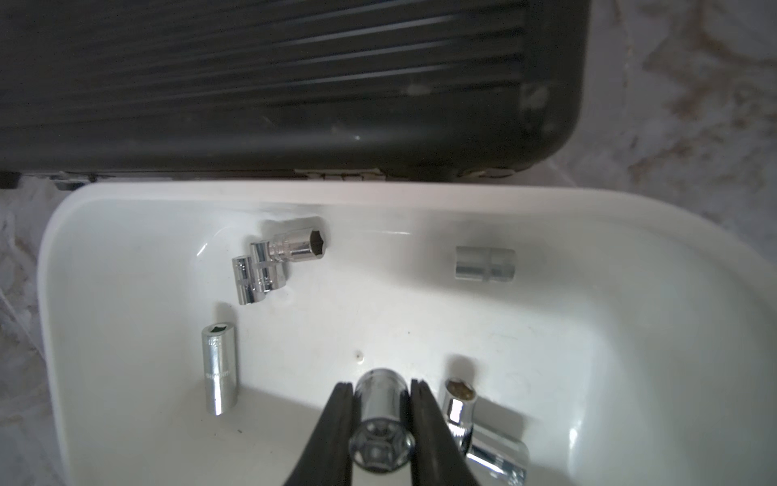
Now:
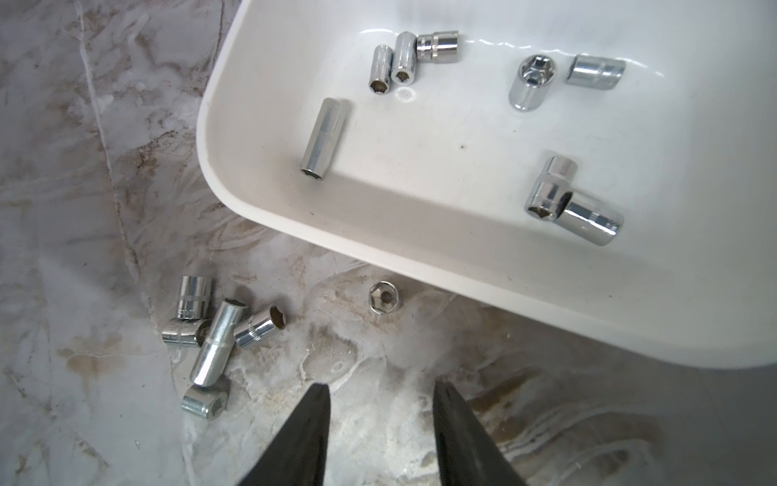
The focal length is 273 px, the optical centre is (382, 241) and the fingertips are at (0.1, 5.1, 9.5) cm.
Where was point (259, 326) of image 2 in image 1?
out of view
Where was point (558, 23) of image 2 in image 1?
[422, 216]
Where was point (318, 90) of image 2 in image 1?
[195, 302]
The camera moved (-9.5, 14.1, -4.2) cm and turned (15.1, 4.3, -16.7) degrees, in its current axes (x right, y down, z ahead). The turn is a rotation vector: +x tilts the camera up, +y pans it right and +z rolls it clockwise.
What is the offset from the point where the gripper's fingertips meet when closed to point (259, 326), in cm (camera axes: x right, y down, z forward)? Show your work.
In image 1: out of view, so can't triangulate
Estimated depth ≈ 16.3 cm
Right of the camera ≈ -7.4 cm
Down from the camera ≈ 4.7 cm
From the fingertips = (right, down, depth) - fingertips = (-7.4, 4.7, 16.3) - (0.1, 5.1, 9.5) = (-7.5, -0.4, 6.8) cm
Between the fingers? no
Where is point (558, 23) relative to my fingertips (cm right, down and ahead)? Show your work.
In image 1: (422, 216)
Lens distortion: small
Corrected for the turn = (422, 216) rotated by (-15.1, -4.3, 16.7) degrees = (397, 297)
Shift in y = 297 - 23 = 274 px
Pixels from centre = 297 - 241 = 56 px
Depth = (focal length × move down - pixels from centre × move ahead) / shift = (273 × 14.1 - 56 × (-4.2)) / 274 = (3849.3 - (-235.2)) / 274 = 4084.5 / 274 = 14.9 cm
Right of the camera ≈ 9.6 cm
Down from the camera ≈ -11.1 cm
From the fingertips = (right, down, depth) - fingertips = (9.6, -11.1, 14.9) - (0.1, 5.1, 9.5) = (9.5, -16.2, 5.4) cm
Between the fingers? no
